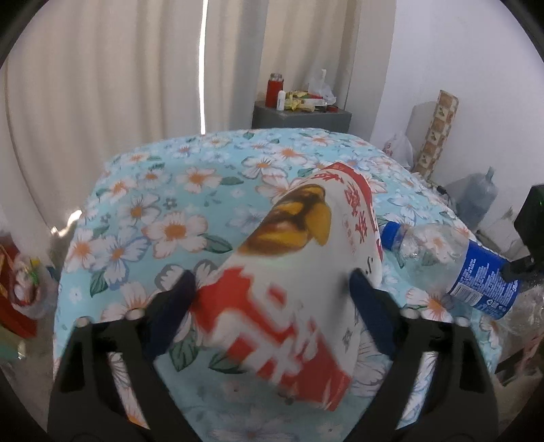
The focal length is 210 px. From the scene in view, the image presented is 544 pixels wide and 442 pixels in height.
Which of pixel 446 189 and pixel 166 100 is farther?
pixel 446 189

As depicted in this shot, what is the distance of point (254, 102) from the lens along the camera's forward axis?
3.407ft

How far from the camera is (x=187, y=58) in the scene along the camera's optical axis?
700mm

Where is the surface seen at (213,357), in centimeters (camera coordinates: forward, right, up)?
(11.4, -3.9, -9.3)

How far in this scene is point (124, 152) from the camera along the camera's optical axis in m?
0.855

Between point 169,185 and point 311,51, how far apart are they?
141.4 cm

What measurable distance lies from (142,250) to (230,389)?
146 millimetres

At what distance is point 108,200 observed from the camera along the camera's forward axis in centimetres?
22.7

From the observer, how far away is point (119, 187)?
251mm

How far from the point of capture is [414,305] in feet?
0.488

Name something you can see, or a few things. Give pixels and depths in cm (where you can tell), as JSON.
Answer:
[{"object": "cloth", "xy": [153, 218], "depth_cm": 20.9}, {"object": "bottle", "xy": [456, 262]}, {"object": "carton", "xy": [299, 265]}, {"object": "grey cabinet", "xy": [299, 117], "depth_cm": 97.6}, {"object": "red flask", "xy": [274, 89], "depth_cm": 99.0}, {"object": "curtains", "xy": [119, 78], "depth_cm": 61.2}]

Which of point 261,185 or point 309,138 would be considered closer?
point 261,185

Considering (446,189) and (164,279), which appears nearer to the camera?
(164,279)

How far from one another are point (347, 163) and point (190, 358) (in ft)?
1.181

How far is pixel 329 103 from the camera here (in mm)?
1243

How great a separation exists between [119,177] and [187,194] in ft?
0.488

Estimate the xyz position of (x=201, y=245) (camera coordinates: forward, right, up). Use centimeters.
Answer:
(18.7, -6.7, -2.6)

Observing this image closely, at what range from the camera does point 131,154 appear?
0.340 meters
